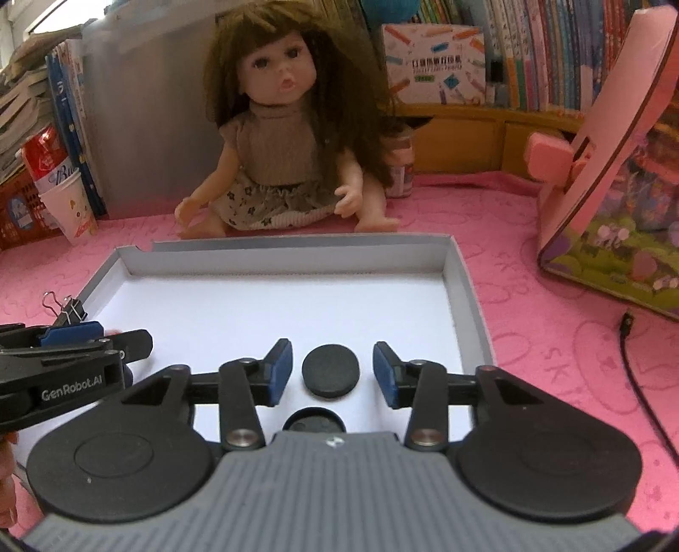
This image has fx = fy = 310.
Estimate depth: the black disc at (330, 370). Answer in a sentence.
Answer:
The camera sees the black disc at (330, 370) at a depth of 17.3 centimetres.
Estimate the distance that separates pixel (443, 12) and the black disc at (330, 370). Answer in a sentence.
Answer:
The direct distance between pixel (443, 12) and the black disc at (330, 370) works out to 40.7 centimetres.
Ranking pixel (559, 370) and pixel (107, 105) by distance from the camera, which comes out farther? Answer in a sentence.
Answer:
Comparing how far pixel (559, 370) and pixel (107, 105) are from the camera, the farther is pixel (107, 105).
Please determine whether pixel (161, 231) is closer to the camera than pixel (291, 9). True or false?
Answer:
false
Guess how far pixel (601, 210) is from the lens. Answer in a sentence.
Answer:
Looking through the camera, pixel (601, 210) is about 16.7 centimetres away.
How far does pixel (449, 176) lie from the point of view of this shot? Answer in a sentence.
Answer:
From where the picture was taken, pixel (449, 176) is about 34.1 centimetres away.
What distance is there between pixel (601, 210) and pixel (449, 176)? Answer in a sentence.
Answer:
In the real scene, pixel (601, 210) and pixel (449, 176) are separated by 19.6 centimetres, point to point.
